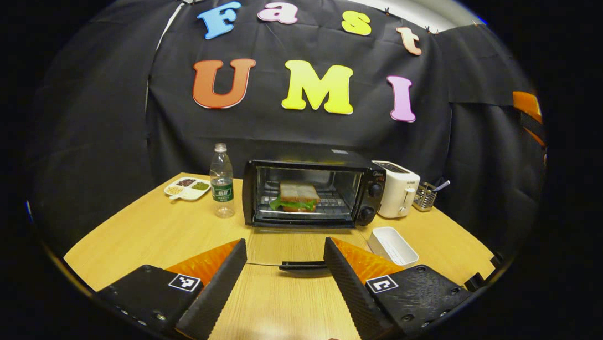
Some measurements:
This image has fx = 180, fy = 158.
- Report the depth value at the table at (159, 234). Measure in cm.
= 28.5
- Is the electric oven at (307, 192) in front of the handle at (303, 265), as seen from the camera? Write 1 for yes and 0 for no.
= 0
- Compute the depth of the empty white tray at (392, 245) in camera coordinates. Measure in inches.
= 13.0
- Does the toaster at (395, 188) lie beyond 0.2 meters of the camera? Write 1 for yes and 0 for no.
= 1
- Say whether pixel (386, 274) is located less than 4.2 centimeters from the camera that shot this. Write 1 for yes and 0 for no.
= 0
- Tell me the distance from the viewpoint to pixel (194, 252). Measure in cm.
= 27.6
